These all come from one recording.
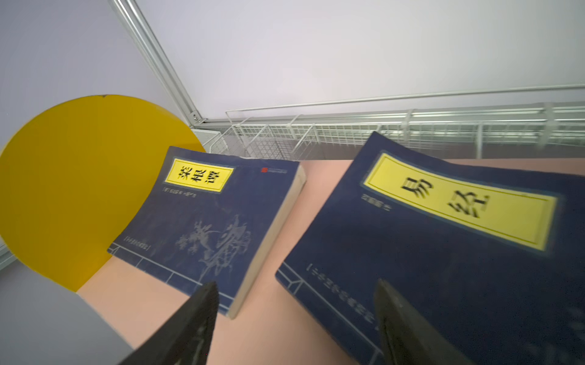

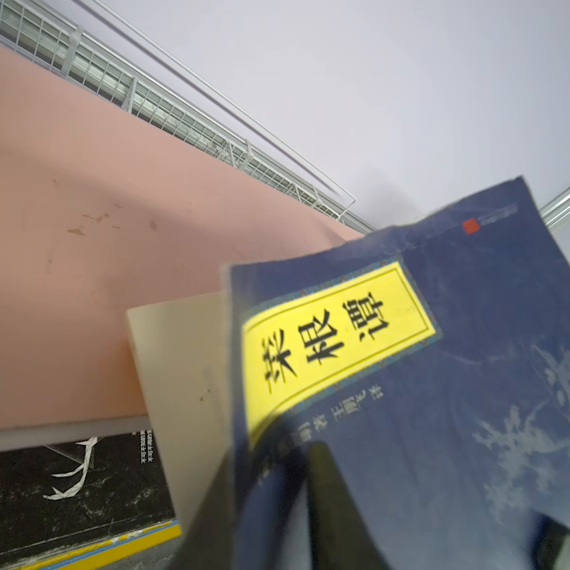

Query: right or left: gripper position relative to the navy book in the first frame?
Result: Right
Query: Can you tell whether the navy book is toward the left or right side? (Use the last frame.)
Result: Right
